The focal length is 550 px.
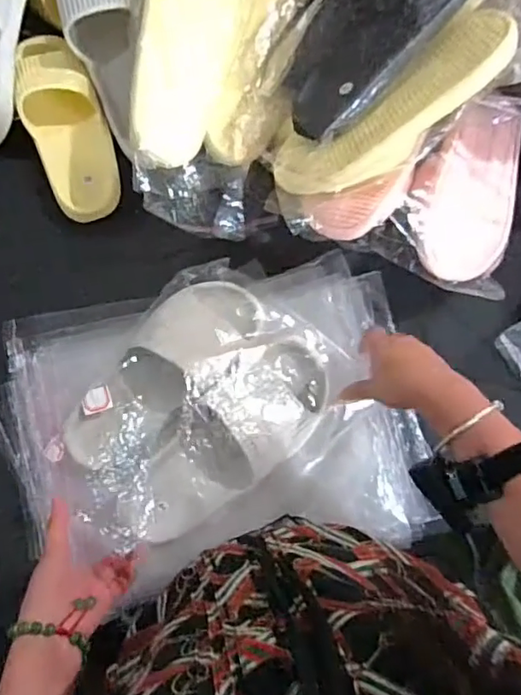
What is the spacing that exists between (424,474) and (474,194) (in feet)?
1.09

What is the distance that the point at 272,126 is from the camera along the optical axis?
0.67 meters

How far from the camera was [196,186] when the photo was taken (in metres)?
0.67

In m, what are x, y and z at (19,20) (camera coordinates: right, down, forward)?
(-0.294, -0.391, 0.676)

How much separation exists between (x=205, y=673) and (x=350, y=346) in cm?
44.0

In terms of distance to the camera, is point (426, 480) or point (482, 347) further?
point (482, 347)

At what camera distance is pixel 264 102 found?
666mm

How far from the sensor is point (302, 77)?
607mm

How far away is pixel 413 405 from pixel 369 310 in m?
0.18

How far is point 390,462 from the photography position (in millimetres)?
620

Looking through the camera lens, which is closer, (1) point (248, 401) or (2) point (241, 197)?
(1) point (248, 401)

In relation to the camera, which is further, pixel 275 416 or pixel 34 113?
pixel 34 113

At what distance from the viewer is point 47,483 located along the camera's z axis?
0.60 metres

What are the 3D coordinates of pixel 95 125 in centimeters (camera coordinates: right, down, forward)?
(-20.9, -27.3, 69.4)

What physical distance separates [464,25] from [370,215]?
184mm

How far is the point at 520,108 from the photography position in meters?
0.63

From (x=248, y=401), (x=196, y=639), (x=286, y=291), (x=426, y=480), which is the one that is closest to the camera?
(x=196, y=639)

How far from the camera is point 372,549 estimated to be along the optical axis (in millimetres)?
426

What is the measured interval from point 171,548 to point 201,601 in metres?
0.24

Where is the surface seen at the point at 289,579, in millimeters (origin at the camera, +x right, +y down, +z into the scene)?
(18, 154, 352)

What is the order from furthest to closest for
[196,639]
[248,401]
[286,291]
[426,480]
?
[286,291]
[248,401]
[426,480]
[196,639]

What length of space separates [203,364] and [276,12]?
16.81 inches

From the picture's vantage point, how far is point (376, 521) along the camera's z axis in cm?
60.0
